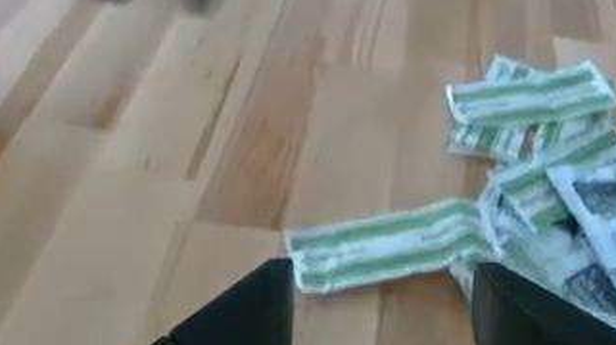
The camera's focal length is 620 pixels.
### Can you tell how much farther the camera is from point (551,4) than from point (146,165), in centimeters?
10.5 cm.

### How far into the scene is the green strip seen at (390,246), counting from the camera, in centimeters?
26.1 cm.

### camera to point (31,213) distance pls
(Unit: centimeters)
26.8 cm.

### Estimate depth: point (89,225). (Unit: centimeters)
26.5 cm.

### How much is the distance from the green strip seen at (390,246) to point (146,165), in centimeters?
11.8 cm.

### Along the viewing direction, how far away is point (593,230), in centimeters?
26.0 cm.

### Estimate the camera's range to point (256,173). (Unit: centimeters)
28.8 cm.

